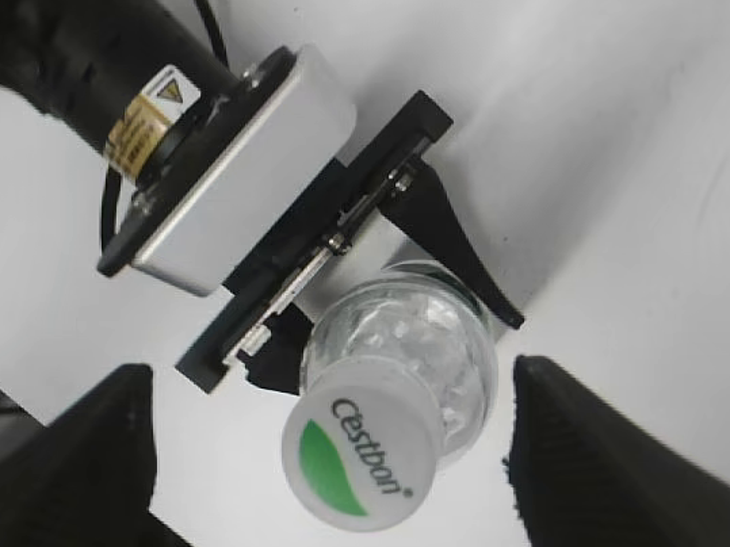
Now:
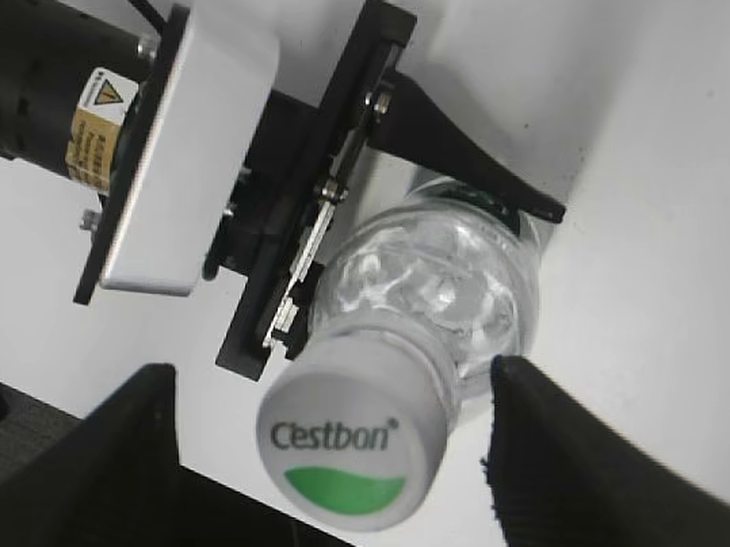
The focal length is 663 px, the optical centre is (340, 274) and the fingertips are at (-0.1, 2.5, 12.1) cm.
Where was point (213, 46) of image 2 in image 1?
[312, 97]
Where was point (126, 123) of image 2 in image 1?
[181, 124]
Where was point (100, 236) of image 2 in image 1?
[149, 222]
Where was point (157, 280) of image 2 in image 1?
[186, 276]
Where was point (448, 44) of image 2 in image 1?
[463, 149]
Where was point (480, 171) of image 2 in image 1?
[467, 264]
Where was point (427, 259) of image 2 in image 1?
[421, 324]
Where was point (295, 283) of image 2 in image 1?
[272, 314]
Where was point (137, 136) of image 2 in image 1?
[213, 146]
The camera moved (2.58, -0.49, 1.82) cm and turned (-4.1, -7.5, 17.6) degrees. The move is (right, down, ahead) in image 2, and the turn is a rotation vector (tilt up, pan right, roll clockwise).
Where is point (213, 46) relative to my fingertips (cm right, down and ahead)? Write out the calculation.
Same point in image 1: (312, 97)
Lens distortion: small
With the camera's turn undone = (312, 97) rotated by (4.1, 7.5, -17.6) degrees = (337, 50)
Shift in x = 337 - 213 = 124 px
Pixels from centre = 337 - 340 = -3 px
Depth = (focal length * move right - pixels from centre * move ahead) / shift = (663 * 2.58 - (-3) * 1.82) / 124 = (1710.54 - (-5.46)) / 124 = 1716 / 124 = 13.8 cm
Right of the camera = (x - centre x) * depth / focal length = (213 - 340) * 13.8 / 663 = -2.6 cm
Down from the camera = (y - centre y) * depth / focal length = (46 - 274) * 13.8 / 663 = -4.7 cm
Offset = (right, down, depth) - fingertips = (-2.6, -4.7, 13.8) - (-0.1, 2.5, 12.1) = (-2.5, -7.2, 1.7) cm
Between the fingers? no
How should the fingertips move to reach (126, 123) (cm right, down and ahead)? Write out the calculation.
Same point in image 1: (181, 124)
Lens distortion: small
With the camera's turn undone = (181, 124) rotated by (4.1, 7.5, -17.6) degrees = (223, 121)
Shift in x = 223 - 126 = 97 px
Pixels from centre = 223 - 340 = -117 px
Depth = (focal length * move right - pixels from centre * move ahead) / shift = (663 * 2.58 - (-117) * 1.82) / 97 = (1710.54 - (-212.94)) / 97 = 1923.48 / 97 = 19.8 cm
Right of the camera = (x - centre x) * depth / focal length = (126 - 340) * 19.8 / 663 = -6.4 cm
Down from the camera = (y - centre y) * depth / focal length = (123 - 274) * 19.8 / 663 = -4.5 cm
Offset = (right, down, depth) - fingertips = (-6.4, -4.5, 19.8) - (-0.1, 2.5, 12.1) = (-6.3, -7.0, 7.7) cm
Between the fingers? no
